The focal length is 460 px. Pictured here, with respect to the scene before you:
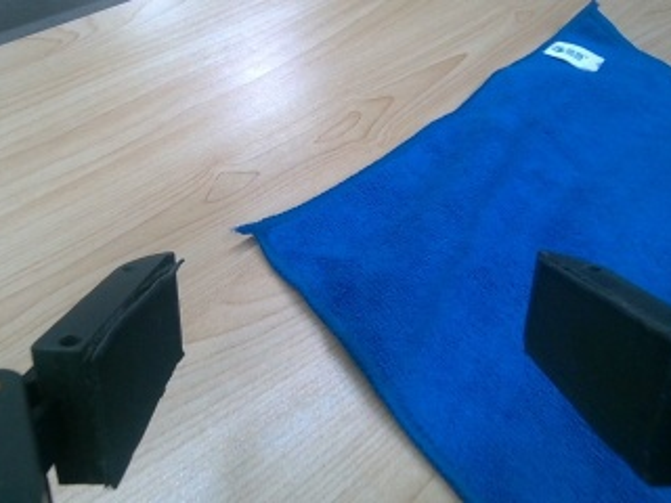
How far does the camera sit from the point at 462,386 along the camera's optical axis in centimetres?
17.8

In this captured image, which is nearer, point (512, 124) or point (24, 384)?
point (24, 384)

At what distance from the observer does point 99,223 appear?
20.4cm

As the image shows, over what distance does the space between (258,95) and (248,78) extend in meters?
0.017

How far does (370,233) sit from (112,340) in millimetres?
157

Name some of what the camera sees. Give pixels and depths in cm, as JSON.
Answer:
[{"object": "cloth", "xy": [539, 179], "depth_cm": 24.1}]

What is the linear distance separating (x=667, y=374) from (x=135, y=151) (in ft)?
0.763

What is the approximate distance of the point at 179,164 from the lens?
228 millimetres

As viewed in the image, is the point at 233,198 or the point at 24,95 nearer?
the point at 233,198

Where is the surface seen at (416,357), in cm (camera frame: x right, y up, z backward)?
(3.1, -4.2, -18.2)

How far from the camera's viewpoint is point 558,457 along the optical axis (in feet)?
0.549

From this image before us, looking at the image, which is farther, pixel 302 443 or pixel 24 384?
pixel 302 443

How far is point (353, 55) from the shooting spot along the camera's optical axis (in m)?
0.293

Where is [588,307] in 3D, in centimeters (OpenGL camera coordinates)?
(4.5, -1.0, -8.4)

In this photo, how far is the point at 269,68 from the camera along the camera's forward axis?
278 millimetres

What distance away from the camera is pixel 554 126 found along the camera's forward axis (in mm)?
266

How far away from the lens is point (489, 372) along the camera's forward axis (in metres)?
0.183

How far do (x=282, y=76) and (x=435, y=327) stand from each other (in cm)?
17.8
